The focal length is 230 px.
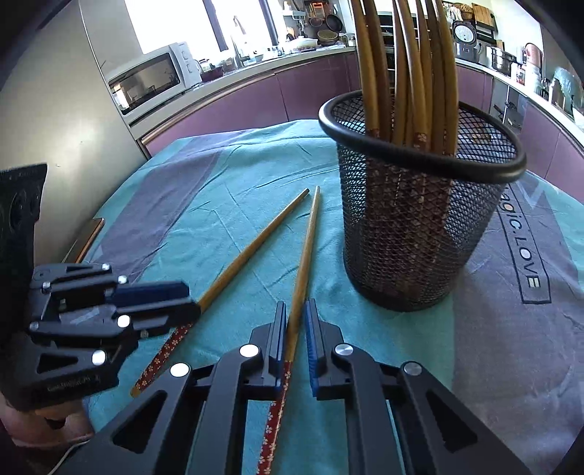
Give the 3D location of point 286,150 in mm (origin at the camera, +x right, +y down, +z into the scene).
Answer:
(-8, -119, 241)

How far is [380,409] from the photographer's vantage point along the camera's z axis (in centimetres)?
4.7

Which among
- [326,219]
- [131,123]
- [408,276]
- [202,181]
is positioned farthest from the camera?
[131,123]

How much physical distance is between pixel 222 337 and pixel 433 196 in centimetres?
13.6

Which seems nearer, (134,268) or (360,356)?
(360,356)

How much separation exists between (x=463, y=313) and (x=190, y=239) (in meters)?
0.226

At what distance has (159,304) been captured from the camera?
0.339ft

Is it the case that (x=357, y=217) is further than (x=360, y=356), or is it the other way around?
(x=357, y=217)

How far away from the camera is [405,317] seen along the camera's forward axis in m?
0.115

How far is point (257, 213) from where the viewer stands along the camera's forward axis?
19.3cm

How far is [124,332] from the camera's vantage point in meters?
0.077

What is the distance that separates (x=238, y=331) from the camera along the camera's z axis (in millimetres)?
133

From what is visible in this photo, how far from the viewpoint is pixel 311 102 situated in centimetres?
119.1

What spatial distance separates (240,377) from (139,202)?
319 millimetres

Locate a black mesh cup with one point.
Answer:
[412,227]

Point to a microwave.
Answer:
(150,80)

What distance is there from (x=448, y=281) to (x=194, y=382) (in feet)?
0.402

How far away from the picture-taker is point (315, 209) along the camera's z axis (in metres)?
0.176

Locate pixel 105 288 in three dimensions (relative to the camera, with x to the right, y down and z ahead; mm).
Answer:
(-119, 22, 103)
